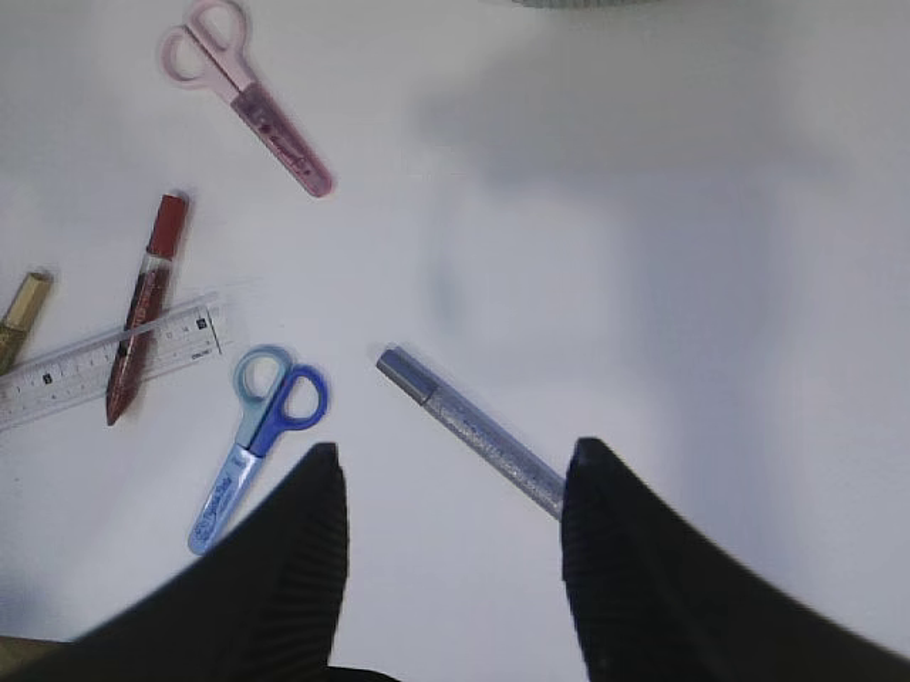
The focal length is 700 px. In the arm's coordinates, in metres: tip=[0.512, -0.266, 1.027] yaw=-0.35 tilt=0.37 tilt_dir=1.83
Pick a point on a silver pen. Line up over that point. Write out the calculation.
Silver pen: pixel (481, 434)
Where the gripper would land: (543, 309)
Offset right in the image ≈ -0.030 m
Offset up in the image ≈ -0.062 m
Image right, in the arm's axes = (cos(yaw), sin(yaw)) = (cos(-0.35), sin(-0.35)) = (0.939, -0.343)
Image up, in the arm's axes = (-sin(yaw), cos(yaw)) = (0.343, 0.939)
Move = offset right × image right + offset up × image up = -0.030 × (0.939, -0.343) + (-0.062) × (0.343, 0.939) = (-0.049, -0.048) m
Goal = tip + move = (0.512, -0.266) + (-0.049, -0.048) = (0.463, -0.314) m
Length of the move = √((-0.049)² + (-0.048)²) = 0.069 m
Lined up to begin with (within 0.02 m)? 0.069 ≥ 0.02, so no
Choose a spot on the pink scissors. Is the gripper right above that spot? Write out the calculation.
Pink scissors: pixel (225, 74)
Where the gripper would land: (543, 309)
Offset right in the image ≈ -0.171 m
Offset up in the image ≈ 0.122 m
Image right, in the arm's axes = (cos(yaw), sin(yaw)) = (cos(-0.35), sin(-0.35)) = (0.939, -0.343)
Image up, in the arm's axes = (-sin(yaw), cos(yaw)) = (0.343, 0.939)
Move = offset right × image right + offset up × image up = -0.171 × (0.939, -0.343) + 0.122 × (0.343, 0.939) = (-0.119, 0.173) m
Goal = tip + move = (0.512, -0.266) + (-0.119, 0.173) = (0.393, -0.093) m
Length of the move = √((-0.119)² + 0.173²) = 0.210 m
Lined up (within 0.02 m)? 0.210 ≥ 0.02, so no
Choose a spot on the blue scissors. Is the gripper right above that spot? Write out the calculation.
Blue scissors: pixel (266, 419)
Where the gripper would land: (543, 309)
Offset right in the image ≈ -0.148 m
Offset up in the image ≈ -0.061 m
Image right, in the arm's axes = (cos(yaw), sin(yaw)) = (cos(-0.35), sin(-0.35)) = (0.939, -0.343)
Image up, in the arm's axes = (-sin(yaw), cos(yaw)) = (0.343, 0.939)
Move = offset right × image right + offset up × image up = -0.148 × (0.939, -0.343) + (-0.061) × (0.343, 0.939) = (-0.160, -0.007) m
Goal = tip + move = (0.512, -0.266) + (-0.160, -0.007) = (0.352, -0.273) m
Length of the move = √((-0.160)² + (-0.007)²) = 0.160 m
Lined up (within 0.02 m)? 0.160 ≥ 0.02, so no
